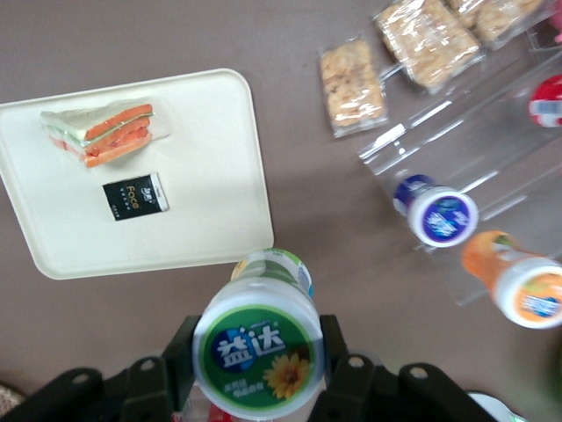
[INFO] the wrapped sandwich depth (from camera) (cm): 39
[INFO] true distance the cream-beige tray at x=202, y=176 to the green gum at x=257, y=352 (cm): 38
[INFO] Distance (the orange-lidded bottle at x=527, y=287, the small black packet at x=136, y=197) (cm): 45
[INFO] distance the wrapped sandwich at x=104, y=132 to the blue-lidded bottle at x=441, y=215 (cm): 37
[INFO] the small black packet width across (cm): 5
